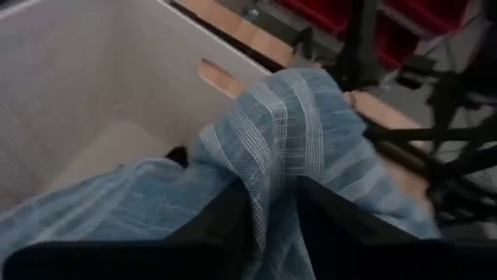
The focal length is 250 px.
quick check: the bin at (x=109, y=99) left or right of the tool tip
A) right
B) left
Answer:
B
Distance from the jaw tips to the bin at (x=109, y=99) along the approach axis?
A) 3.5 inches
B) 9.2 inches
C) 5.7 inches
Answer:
B
